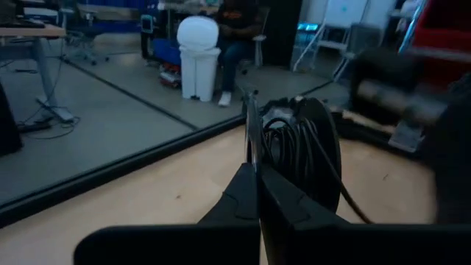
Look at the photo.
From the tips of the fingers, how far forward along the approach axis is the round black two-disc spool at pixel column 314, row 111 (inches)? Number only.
2.0
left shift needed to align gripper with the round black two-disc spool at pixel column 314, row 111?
No.
